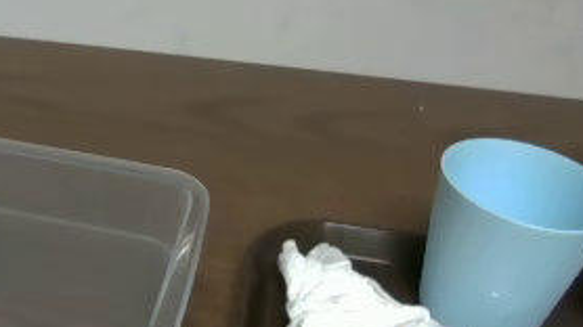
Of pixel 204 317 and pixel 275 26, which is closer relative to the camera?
pixel 204 317

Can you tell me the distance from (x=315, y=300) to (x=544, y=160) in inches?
5.20

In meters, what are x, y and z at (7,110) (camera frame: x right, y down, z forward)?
(-0.212, -0.040, 0.483)

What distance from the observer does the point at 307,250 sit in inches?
15.53

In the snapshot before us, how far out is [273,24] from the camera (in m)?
0.60

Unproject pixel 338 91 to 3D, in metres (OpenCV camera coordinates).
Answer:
(0.037, -0.062, 0.595)

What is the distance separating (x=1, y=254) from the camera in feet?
0.95

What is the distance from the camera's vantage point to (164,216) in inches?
10.54

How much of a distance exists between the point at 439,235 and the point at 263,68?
0.32 meters

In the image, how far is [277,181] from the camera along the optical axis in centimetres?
45.9

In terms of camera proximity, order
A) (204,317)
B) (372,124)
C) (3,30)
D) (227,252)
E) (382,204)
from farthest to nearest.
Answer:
(3,30)
(372,124)
(382,204)
(227,252)
(204,317)

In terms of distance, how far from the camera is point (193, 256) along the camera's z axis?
0.23 metres

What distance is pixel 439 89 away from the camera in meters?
0.63

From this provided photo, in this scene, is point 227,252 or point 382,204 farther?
point 382,204

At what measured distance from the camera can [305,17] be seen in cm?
59.7

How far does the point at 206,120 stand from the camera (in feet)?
1.70

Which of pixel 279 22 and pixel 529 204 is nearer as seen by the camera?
pixel 529 204

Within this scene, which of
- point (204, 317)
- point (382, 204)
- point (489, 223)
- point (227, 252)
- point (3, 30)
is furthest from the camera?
point (3, 30)

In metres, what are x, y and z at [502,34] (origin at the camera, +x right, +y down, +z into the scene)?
(0.174, -0.109, 0.612)

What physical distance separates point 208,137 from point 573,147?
28.3 cm

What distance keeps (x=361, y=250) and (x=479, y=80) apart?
0.29 meters

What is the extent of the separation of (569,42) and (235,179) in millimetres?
334

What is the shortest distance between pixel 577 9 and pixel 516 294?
14.35 inches
